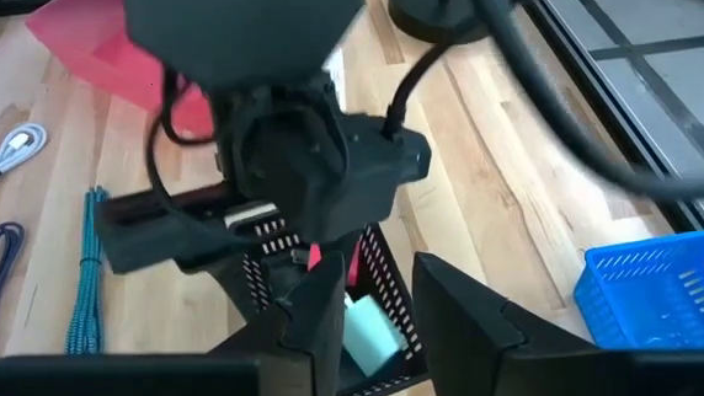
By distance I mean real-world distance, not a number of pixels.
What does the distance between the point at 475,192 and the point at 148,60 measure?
430mm

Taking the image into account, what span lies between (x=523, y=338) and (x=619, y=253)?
303 mm

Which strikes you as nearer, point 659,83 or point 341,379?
point 341,379

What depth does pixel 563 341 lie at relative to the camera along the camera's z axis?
6.2 centimetres

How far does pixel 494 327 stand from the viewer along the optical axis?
0.067 m

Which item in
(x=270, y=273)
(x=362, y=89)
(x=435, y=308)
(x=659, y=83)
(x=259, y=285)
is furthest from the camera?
(x=659, y=83)

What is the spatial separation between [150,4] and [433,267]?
0.344 ft

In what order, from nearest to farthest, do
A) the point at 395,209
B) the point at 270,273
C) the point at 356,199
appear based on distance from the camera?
the point at 356,199, the point at 270,273, the point at 395,209

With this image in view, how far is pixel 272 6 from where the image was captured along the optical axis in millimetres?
122

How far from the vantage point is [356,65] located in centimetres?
49.6

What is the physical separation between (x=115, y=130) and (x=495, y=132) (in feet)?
1.377

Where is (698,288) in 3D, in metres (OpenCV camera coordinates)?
(0.282, 0.074, 0.324)

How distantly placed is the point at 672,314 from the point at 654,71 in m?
1.913

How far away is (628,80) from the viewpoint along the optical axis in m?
1.740

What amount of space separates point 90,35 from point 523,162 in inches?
21.32

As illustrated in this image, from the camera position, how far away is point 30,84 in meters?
0.484

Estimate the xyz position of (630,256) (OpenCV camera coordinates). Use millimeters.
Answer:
(217, 46, 311)

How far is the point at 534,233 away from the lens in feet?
1.220

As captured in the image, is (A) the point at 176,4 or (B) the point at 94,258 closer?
(A) the point at 176,4

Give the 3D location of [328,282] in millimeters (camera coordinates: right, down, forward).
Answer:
(-5, 18, 85)

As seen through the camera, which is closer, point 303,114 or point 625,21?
point 303,114

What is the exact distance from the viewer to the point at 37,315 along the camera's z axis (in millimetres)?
333

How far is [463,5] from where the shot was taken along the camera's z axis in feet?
1.693
